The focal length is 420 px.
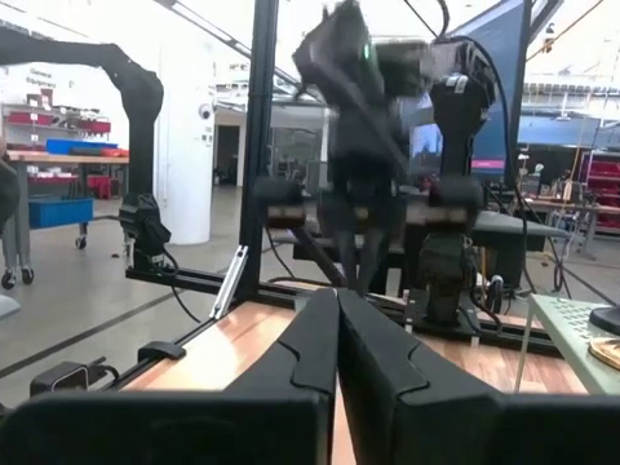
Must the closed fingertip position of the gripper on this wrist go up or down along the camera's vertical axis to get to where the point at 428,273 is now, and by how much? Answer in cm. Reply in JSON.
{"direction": "down", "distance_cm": 4.9}

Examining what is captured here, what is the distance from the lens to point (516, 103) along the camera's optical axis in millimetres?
919

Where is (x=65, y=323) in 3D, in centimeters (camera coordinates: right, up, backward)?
(-138.4, -51.4, -229.3)

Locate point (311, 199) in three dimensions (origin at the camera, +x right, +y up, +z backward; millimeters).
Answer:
(1, 29, -365)

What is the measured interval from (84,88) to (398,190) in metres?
5.093

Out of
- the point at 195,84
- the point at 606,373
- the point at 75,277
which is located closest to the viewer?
the point at 606,373

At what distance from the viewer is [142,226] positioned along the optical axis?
2.709ft

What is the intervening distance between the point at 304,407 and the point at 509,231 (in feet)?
3.828

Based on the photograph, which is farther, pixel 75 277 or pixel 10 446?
pixel 75 277

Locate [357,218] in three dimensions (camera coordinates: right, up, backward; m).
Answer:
(0.038, 0.011, -0.344)

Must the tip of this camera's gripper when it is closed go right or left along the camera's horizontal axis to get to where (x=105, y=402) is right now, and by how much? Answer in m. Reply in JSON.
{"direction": "left", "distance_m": 0.024}

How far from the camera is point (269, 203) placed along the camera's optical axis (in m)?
0.384

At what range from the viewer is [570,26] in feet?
13.810

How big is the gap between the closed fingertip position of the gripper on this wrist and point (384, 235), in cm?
24.4

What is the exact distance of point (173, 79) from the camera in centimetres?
351.1

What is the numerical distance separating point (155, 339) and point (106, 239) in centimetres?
249.2

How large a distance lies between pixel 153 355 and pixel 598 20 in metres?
5.172

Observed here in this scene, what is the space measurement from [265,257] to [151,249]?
24.0 centimetres

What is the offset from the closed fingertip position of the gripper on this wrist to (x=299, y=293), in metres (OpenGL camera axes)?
(-0.029, -0.100, -0.704)

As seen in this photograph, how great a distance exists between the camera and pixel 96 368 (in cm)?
44.6

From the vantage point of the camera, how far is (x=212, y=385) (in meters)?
0.499

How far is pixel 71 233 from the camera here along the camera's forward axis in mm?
4173

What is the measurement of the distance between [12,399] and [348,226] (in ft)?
6.089

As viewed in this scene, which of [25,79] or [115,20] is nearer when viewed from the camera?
[115,20]

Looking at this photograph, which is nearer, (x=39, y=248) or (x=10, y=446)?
(x=10, y=446)

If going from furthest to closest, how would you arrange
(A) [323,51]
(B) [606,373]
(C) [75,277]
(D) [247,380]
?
(C) [75,277]
(A) [323,51]
(B) [606,373]
(D) [247,380]

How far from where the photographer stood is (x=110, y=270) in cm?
331.7
